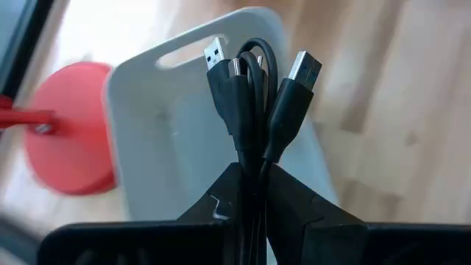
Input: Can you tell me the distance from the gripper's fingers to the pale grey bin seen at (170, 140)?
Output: 0.148 metres
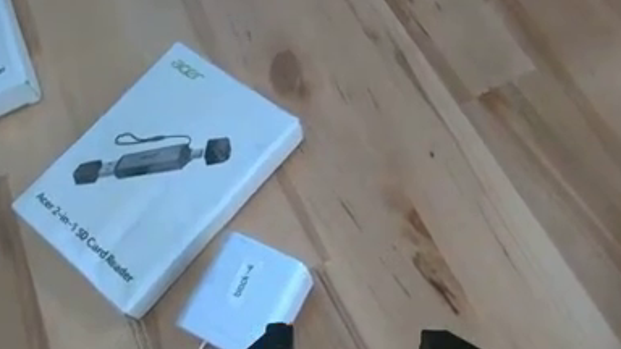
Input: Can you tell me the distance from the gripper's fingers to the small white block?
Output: 0.104 metres
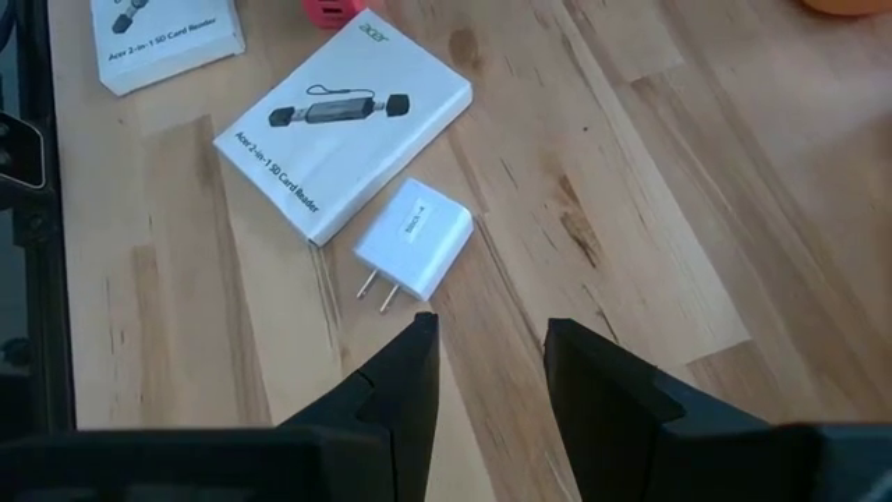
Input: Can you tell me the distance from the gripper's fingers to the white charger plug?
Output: 0.101 metres
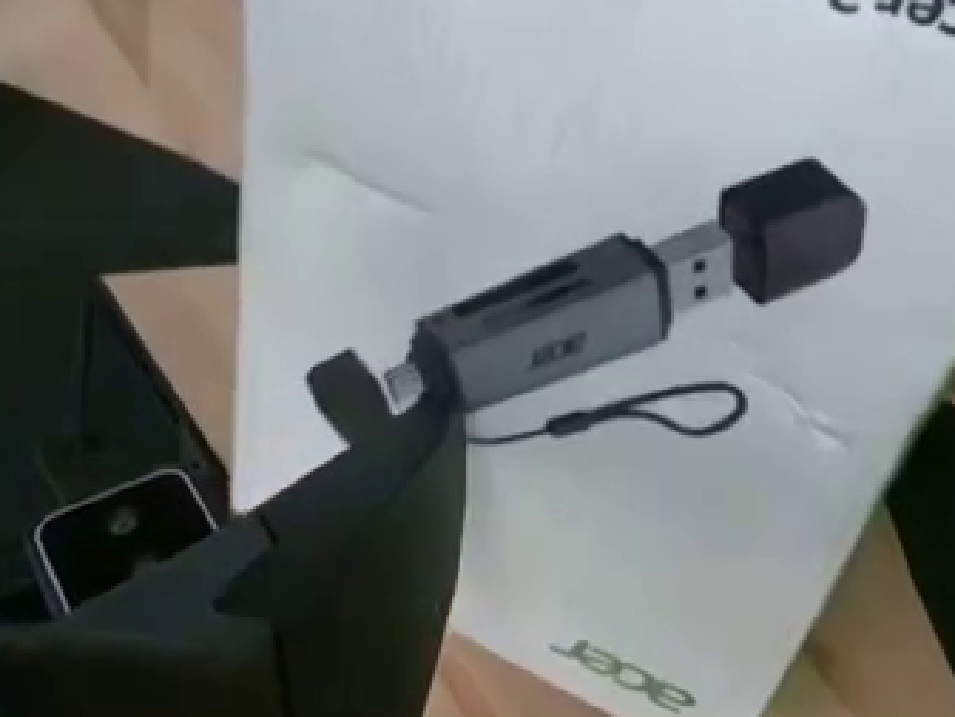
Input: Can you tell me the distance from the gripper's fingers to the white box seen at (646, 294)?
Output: 0.023 metres
